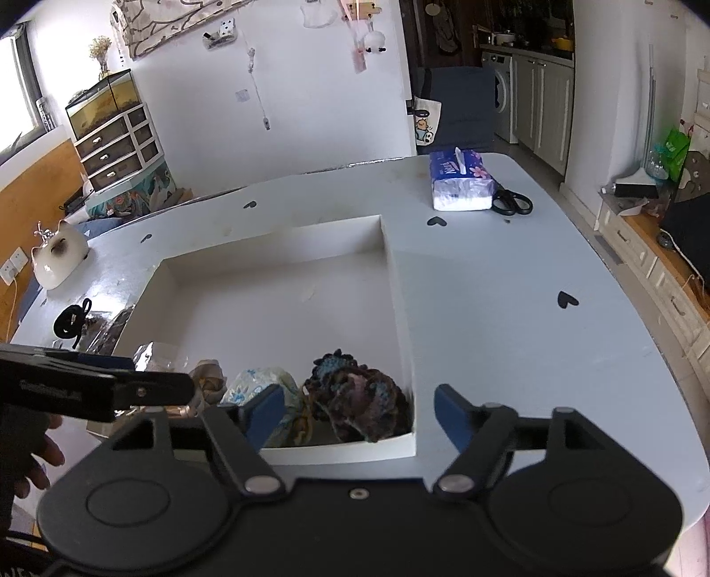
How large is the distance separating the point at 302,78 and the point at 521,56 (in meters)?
1.832

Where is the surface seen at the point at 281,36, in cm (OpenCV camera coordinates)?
(-32.0, -107.8, 94.8)

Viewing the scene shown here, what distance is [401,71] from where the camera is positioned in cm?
109.4

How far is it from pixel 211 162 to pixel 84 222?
27.29 inches

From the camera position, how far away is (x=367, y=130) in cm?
129.2

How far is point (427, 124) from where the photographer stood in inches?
51.18

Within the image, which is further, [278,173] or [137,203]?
[278,173]

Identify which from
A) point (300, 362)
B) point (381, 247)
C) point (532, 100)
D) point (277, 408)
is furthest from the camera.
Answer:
point (532, 100)

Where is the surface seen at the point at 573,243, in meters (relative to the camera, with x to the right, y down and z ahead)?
(0.286, -0.088, 0.377)

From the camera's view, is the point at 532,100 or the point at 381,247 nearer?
the point at 381,247

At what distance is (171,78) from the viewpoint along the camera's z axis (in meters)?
1.004

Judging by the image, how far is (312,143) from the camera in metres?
1.319

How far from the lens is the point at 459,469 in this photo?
6.0cm

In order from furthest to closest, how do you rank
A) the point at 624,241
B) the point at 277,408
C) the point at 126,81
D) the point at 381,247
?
1. the point at 624,241
2. the point at 126,81
3. the point at 381,247
4. the point at 277,408

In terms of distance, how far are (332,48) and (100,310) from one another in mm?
1224

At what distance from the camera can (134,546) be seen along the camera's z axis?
0.106 ft

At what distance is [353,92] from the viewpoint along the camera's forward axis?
1159 millimetres

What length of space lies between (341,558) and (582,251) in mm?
454

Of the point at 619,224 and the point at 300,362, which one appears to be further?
the point at 619,224

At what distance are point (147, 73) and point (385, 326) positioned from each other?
157.0 centimetres

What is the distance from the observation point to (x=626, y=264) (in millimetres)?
1287

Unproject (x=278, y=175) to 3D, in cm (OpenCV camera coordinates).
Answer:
(-39.1, -61.8, 141.7)

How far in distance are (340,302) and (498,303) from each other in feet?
0.568
